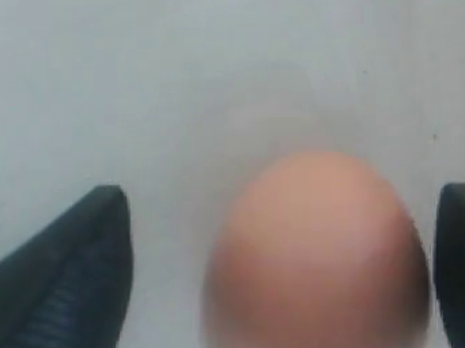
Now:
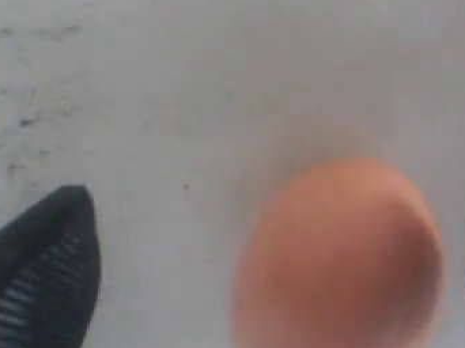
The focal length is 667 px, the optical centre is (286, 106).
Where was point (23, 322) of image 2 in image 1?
on the gripper
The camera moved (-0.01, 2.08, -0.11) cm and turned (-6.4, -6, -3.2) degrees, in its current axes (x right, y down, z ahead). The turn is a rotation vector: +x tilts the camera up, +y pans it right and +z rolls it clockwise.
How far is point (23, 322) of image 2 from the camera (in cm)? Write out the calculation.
In image 1: it moves with the camera, so can't triangulate
Estimated depth ≈ 8.9 cm
